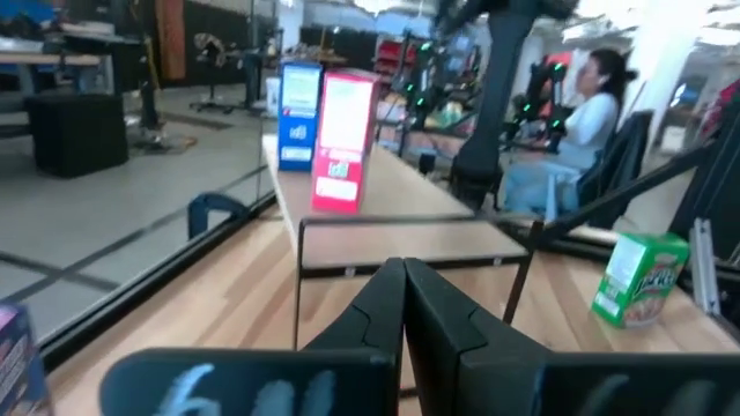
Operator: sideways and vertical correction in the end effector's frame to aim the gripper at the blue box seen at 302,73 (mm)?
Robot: Move the gripper 86 millimetres to the left and 58 millimetres up.
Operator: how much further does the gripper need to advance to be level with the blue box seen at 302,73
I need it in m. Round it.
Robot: Estimated 0.33 metres.
